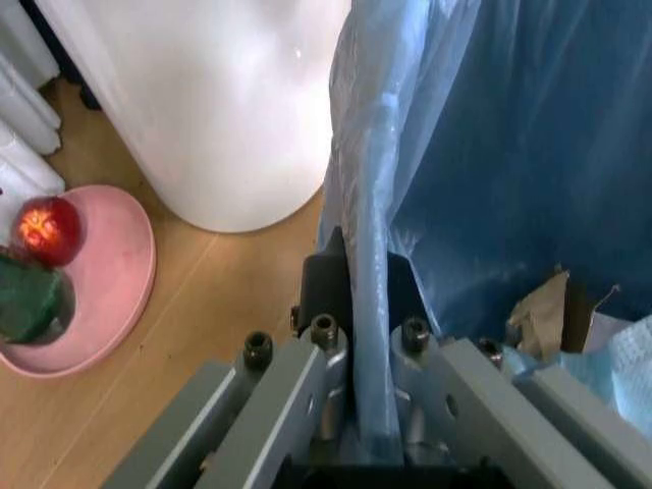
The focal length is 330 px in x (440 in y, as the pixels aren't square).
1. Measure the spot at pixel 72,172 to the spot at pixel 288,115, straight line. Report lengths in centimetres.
The distance of the spot at pixel 72,172 from the spot at pixel 288,115 is about 39.9 centimetres.
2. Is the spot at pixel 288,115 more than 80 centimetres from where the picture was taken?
No
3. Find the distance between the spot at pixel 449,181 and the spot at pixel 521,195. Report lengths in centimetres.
The distance from the spot at pixel 449,181 to the spot at pixel 521,195 is 4.6 centimetres.
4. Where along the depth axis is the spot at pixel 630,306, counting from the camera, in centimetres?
The camera's distance to the spot at pixel 630,306 comes out to 20.2 centimetres.
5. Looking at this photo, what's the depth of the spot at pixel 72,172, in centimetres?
Seen from the camera, the spot at pixel 72,172 lies at a depth of 52.2 centimetres.
